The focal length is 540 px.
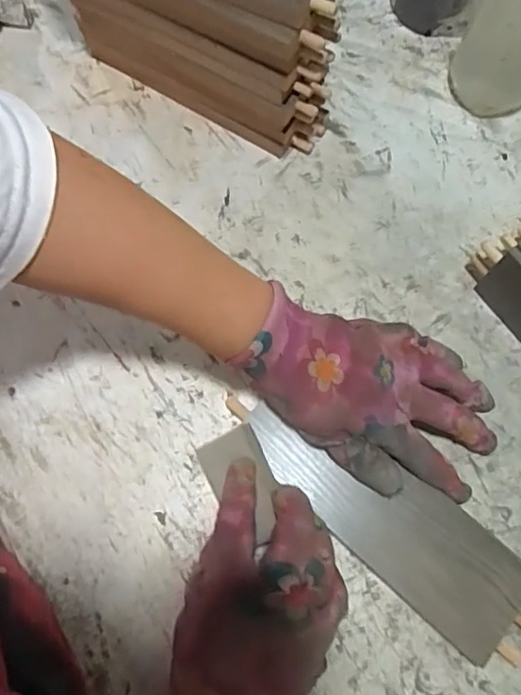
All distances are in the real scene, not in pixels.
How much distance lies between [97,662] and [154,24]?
17.13 inches

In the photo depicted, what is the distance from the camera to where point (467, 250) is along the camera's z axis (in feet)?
1.360

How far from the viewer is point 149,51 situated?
426 mm

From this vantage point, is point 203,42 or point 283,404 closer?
point 283,404

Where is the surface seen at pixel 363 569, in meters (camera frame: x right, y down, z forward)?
(0.067, 0.142, 0.359)

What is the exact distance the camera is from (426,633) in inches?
13.71

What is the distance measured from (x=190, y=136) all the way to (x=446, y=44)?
0.253 metres

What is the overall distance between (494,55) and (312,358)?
0.286 metres

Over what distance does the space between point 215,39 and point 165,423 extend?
0.898 feet

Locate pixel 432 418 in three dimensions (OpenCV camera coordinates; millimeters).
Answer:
(112, 45, 349)

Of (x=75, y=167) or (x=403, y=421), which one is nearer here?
(x=75, y=167)

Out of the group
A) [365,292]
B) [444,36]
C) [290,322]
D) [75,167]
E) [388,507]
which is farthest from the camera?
[444,36]

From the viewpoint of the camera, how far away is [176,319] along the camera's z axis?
29.7 cm

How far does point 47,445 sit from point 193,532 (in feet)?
0.387

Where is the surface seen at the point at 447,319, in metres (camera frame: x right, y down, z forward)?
(0.142, -0.022, 0.403)

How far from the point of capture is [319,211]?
431 mm

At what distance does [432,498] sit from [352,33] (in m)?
0.411

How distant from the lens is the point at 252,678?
0.276 meters

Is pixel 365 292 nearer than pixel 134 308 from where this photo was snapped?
No

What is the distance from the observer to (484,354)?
39.5cm

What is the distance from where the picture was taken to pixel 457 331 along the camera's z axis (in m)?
0.400

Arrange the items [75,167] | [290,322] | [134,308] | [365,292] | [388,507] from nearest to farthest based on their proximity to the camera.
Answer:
1. [75,167]
2. [134,308]
3. [290,322]
4. [388,507]
5. [365,292]

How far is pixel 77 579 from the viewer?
361mm
